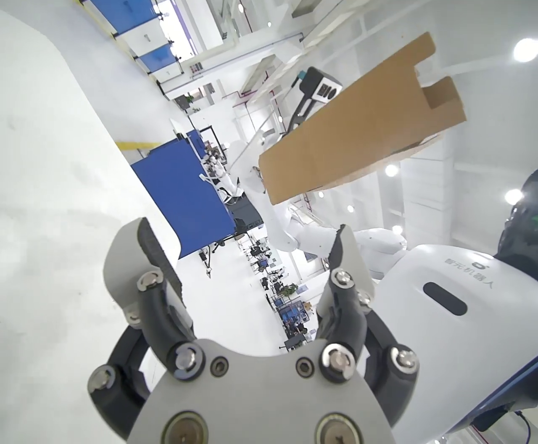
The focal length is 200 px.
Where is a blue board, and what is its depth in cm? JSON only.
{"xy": [191, 205], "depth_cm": 118.2}
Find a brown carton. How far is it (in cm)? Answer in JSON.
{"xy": [346, 127], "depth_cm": 20.5}
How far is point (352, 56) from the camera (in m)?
4.92
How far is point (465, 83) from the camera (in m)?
3.17
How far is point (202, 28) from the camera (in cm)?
536.3
